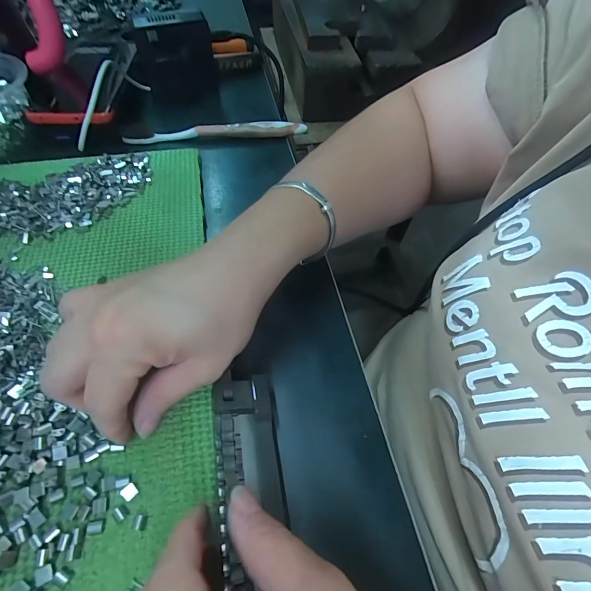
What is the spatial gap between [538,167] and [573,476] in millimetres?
155

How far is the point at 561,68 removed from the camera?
0.17 metres

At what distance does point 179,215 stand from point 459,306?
8.70 inches

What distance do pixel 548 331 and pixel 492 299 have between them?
0.084ft

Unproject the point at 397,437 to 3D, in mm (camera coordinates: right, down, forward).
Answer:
(66, 92, 218)

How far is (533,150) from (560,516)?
178 mm

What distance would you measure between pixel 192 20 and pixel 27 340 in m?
0.34

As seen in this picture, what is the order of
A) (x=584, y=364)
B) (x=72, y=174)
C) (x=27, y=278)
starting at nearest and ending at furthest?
(x=584, y=364) → (x=27, y=278) → (x=72, y=174)

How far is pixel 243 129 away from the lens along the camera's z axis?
1.139ft

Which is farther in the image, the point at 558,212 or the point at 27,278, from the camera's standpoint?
the point at 27,278

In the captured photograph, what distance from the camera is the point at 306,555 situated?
12.3 centimetres

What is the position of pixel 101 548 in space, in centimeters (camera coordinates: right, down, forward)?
(-9.0, 11.8, 15.7)

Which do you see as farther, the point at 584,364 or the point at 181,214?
the point at 181,214

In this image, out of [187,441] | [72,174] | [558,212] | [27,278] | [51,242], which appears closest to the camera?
[558,212]

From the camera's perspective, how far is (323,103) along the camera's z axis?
14.52 inches

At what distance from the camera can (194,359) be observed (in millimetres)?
160

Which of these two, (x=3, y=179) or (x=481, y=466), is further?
(x=3, y=179)

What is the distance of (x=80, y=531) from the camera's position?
158 millimetres

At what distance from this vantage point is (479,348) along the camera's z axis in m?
0.15

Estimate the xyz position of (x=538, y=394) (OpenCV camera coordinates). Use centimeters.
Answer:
(9.3, 3.8, 12.9)

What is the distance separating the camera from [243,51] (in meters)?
0.43

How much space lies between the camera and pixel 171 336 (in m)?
0.15

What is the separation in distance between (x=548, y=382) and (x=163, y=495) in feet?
0.59
